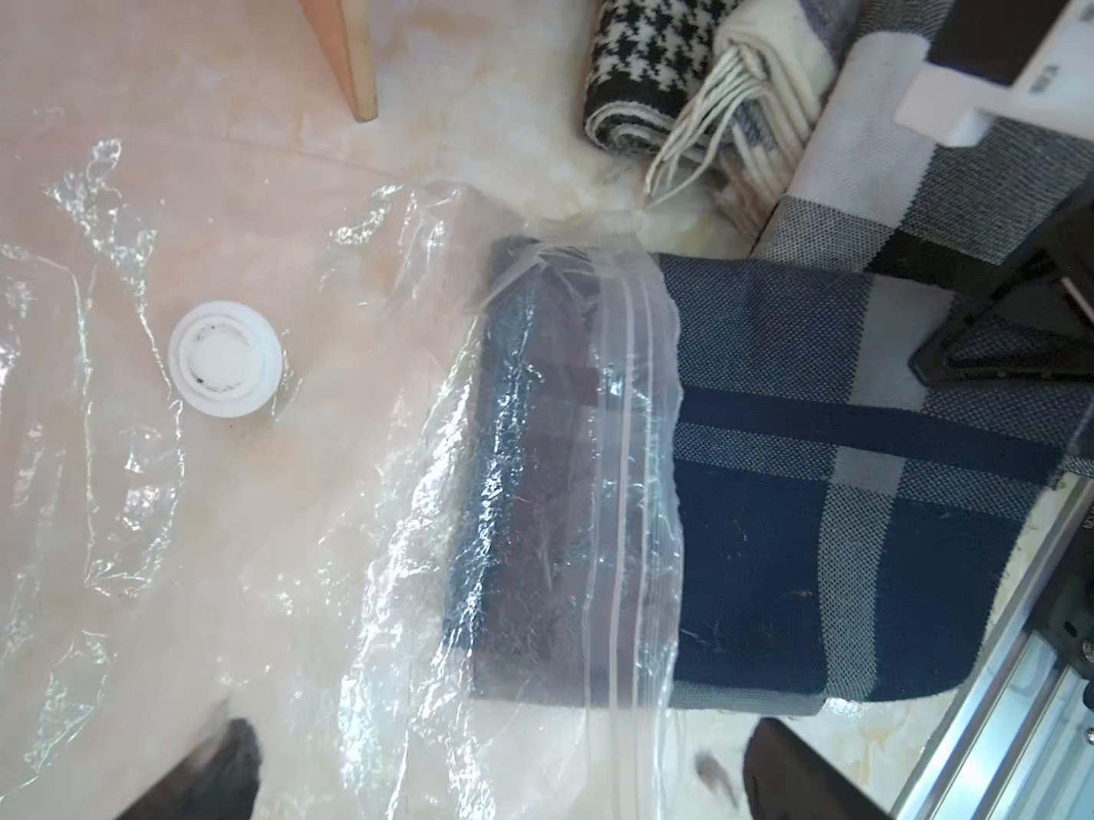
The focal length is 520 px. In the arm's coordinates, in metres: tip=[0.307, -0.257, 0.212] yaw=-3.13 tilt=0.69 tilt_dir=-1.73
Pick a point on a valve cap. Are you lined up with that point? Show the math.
Valve cap: at (225, 367)
Going straight down, the gripper lands at: (462, 632)
Error right in the picture: about -0.126 m
Error up in the picture: about 0.126 m
Picture right, in the arm's axes = (cos(yaw), sin(yaw)) = (cos(-3.13), sin(-3.13)) = (-1.000, -0.012)
Picture up, in the arm's axes = (-sin(yaw), cos(yaw)) = (0.012, -1.000)
Move = error right * picture right + error up * picture up = -0.126 * (-1.000, -0.012) + 0.126 * (0.012, -1.000) = (0.128, -0.124) m
Goal = tip + move = (0.307, -0.257) + (0.128, -0.124) = (0.435, -0.381) m
Distance to move = sqrt(0.128^2 + (-0.124)^2) = 0.178 m
Lined up (within 0.02 m)? 0.178 >= 0.02, so no
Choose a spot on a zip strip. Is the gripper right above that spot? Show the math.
Zip strip: at (631, 478)
Going straight down, the gripper lands at: (462, 632)
Error right in the picture: about 0.057 m
Error up in the picture: about 0.059 m
Picture right, in the arm's axes = (cos(yaw), sin(yaw)) = (cos(-3.13), sin(-3.13)) = (-1.000, -0.012)
Picture up, in the arm's axes = (-sin(yaw), cos(yaw)) = (0.012, -1.000)
Move = error right * picture right + error up * picture up = 0.057 * (-1.000, -0.012) + 0.059 * (0.012, -1.000) = (-0.056, -0.060) m
Goal = tip + move = (0.307, -0.257) + (-0.056, -0.060) = (0.251, -0.317) m
Distance to move = sqrt((-0.056)^2 + (-0.060)^2) = 0.082 m
Lined up (within 0.02 m)? 0.082 >= 0.02, so no
